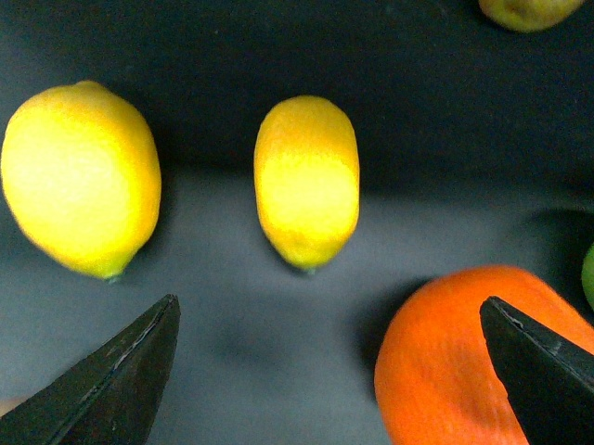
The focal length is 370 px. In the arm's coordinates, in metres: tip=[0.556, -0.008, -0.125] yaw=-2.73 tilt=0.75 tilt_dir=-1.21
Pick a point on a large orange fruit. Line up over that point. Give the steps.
Large orange fruit: pixel (440, 393)
Going straight down, the gripper lands at: (299, 311)
Offset right in the picture ≈ 0.041 m
Offset up in the picture ≈ -0.026 m
Picture right, in the arm's axes = (cos(yaw), sin(yaw)) = (cos(-2.73), sin(-2.73)) = (-0.916, -0.400)
Picture up, in the arm's axes = (-sin(yaw), cos(yaw)) = (0.400, -0.916)
Move = offset right × picture right + offset up × picture up = 0.041 × (-0.916, -0.400) + (-0.026) × (0.400, -0.916) = (-0.048, 0.007) m
Goal = tip + move = (0.556, -0.008) + (-0.048, 0.007) = (0.508, -0.001) m
Length of the move = √((-0.048)² + 0.007²) = 0.049 m
Lined up to begin with (within 0.02 m)? 0.049 ≥ 0.02, so no
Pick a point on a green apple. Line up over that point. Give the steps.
Green apple: pixel (522, 16)
Going straight down, the gripper lands at: (299, 311)
Offset right in the picture ≈ 0.117 m
Offset up in the picture ≈ 0.162 m
Picture right, in the arm's axes = (cos(yaw), sin(yaw)) = (cos(-2.73), sin(-2.73)) = (-0.916, -0.400)
Picture up, in the arm's axes = (-sin(yaw), cos(yaw)) = (0.400, -0.916)
Move = offset right × picture right + offset up × picture up = 0.117 × (-0.916, -0.400) + 0.162 × (0.400, -0.916) = (-0.042, -0.195) m
Goal = tip + move = (0.556, -0.008) + (-0.042, -0.195) = (0.514, -0.203) m
Length of the move = √((-0.042)² + (-0.195)²) = 0.199 m
Lined up to begin with (within 0.02 m)? 0.199 ≥ 0.02, so no
